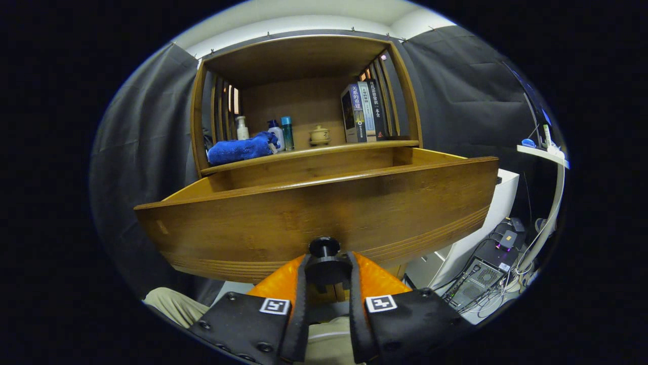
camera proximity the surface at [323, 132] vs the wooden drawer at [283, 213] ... wooden drawer at [283, 213]
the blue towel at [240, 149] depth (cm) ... 34.6
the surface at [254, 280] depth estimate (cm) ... 15.8
